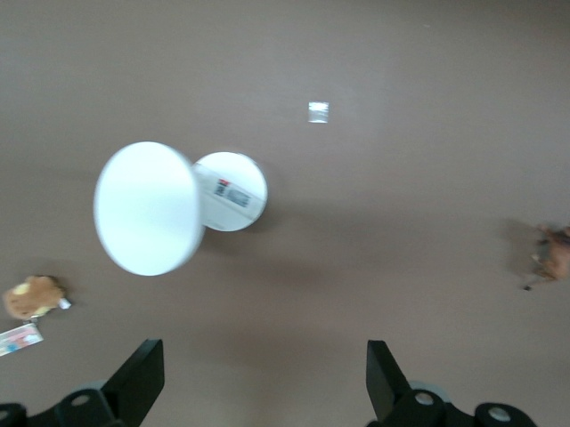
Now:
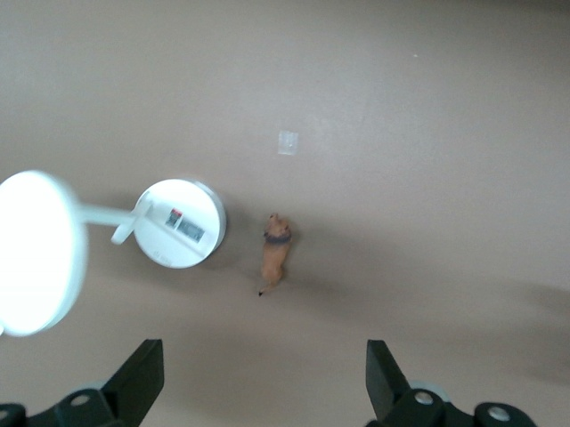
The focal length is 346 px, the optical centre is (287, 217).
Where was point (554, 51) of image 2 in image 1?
[545, 14]
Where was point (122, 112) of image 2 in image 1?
[164, 94]
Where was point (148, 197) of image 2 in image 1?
[198, 170]
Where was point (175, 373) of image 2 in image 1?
[228, 328]
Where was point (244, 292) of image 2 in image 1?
[286, 249]
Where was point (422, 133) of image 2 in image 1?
[435, 95]
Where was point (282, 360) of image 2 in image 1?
[324, 307]
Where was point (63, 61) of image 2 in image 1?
[104, 50]
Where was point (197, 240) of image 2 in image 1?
[245, 205]
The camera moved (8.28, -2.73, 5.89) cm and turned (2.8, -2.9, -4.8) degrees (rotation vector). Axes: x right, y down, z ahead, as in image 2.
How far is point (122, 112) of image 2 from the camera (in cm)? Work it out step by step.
Same point in image 1: (164, 94)
Lens distortion: small
Without the rotation = (164, 94) rotated by (-2.8, 2.9, 4.8) degrees = (195, 106)
Shift in x = 195 - 122 = 73 px
Pixels from centre = 195 - 287 = -92 px
Depth = (focal length * move right - pixels from centre * move ahead) / shift = (346 * 8.28 - (-92) * 5.89) / 73 = (2864.88 - (-541.88)) / 73 = 3406.76 / 73 = 46.7 cm
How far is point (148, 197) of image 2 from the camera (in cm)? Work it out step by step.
Same point in image 1: (198, 170)
Lens distortion: small
Without the rotation = (198, 170) rotated by (-2.8, 2.9, 4.8) degrees = (220, 181)
Shift in x = 220 - 148 = 72 px
Pixels from centre = 220 - 287 = -67 px
Depth = (focal length * move right - pixels from centre * move ahead) / shift = (346 * 8.28 - (-67) * 5.89) / 72 = (2864.88 - (-394.63)) / 72 = 3259.51 / 72 = 45.3 cm
